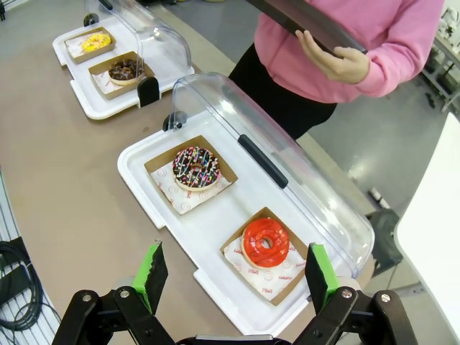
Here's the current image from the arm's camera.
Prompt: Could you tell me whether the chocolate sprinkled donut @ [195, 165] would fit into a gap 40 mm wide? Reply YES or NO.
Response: NO.

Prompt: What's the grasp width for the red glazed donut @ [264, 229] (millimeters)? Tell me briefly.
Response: 90 mm

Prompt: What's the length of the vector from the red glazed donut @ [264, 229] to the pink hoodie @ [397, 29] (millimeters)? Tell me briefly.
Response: roughly 518 mm

